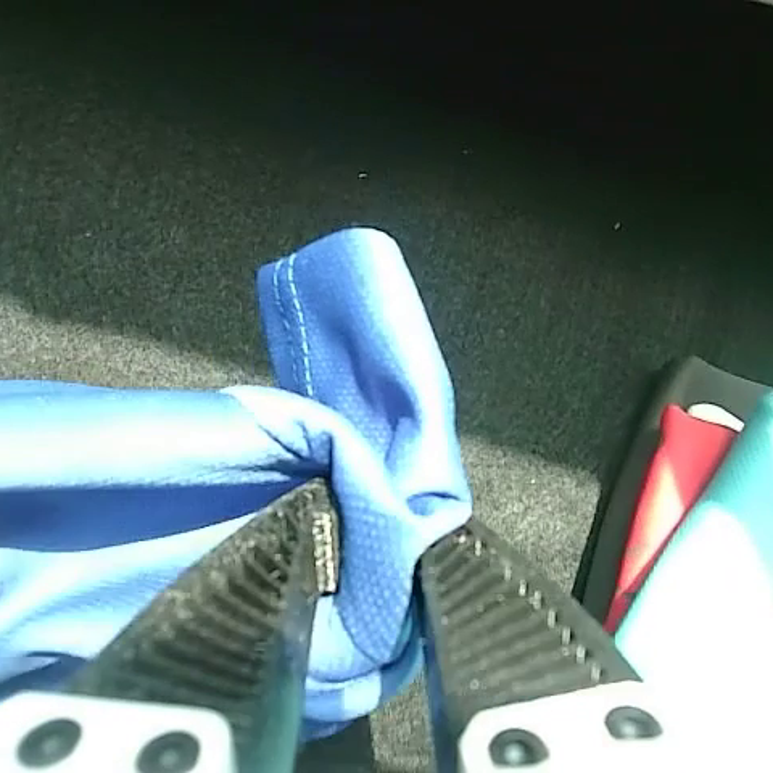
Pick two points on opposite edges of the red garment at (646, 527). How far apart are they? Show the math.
Real size ≈ 5.7 cm
Endpoints: (613, 595), (700, 421)
Apparent size = sqrt((700 - 613)^2 + (595 - 421)^2) = 195 px
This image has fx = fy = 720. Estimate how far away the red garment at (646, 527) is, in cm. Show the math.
Depth = focal length * real size / apparent size = 720 * 5.7 / 195 = 21.0 cm
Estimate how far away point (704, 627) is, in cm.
18.4
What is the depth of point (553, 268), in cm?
25.1
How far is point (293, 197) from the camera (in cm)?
24.0
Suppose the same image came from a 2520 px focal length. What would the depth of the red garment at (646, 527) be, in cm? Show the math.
Depth = focal length * real size / apparent size = 2520 * 5.7 / 195 = 73.7 cm
